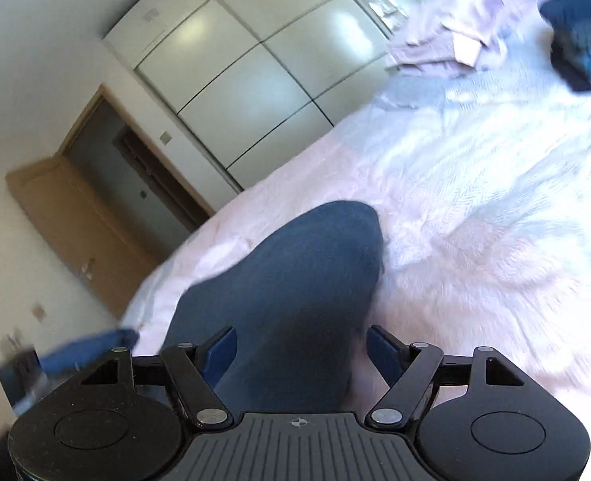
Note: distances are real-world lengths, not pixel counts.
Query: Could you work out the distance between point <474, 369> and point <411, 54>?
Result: 97.5 cm
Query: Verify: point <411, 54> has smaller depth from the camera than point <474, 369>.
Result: no
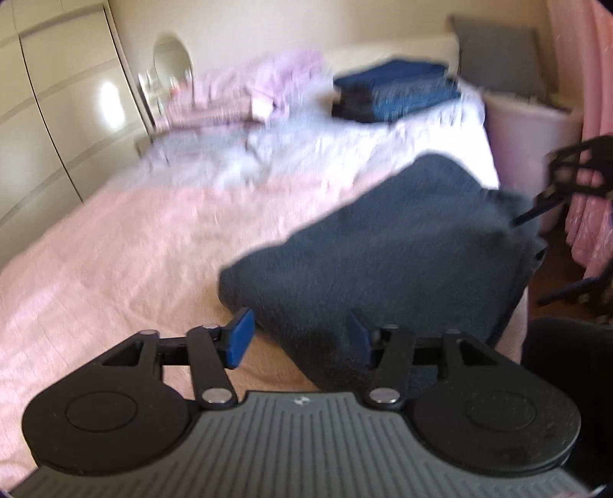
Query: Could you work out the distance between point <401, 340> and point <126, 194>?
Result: 104.5 cm
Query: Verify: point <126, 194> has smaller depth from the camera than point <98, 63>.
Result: yes
